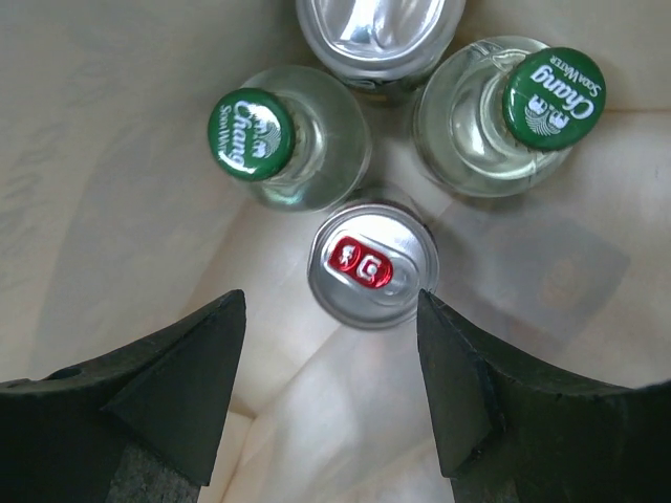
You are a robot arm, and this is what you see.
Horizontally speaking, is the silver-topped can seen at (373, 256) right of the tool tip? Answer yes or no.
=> yes
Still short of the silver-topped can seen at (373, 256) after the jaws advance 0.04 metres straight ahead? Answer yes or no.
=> no
